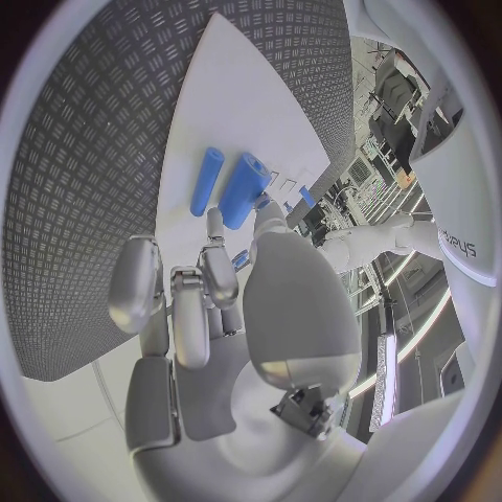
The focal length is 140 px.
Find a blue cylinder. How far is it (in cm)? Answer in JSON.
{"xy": [213, 159], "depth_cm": 10.2}
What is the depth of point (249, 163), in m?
0.120
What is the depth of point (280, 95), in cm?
9.9
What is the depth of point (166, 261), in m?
0.190
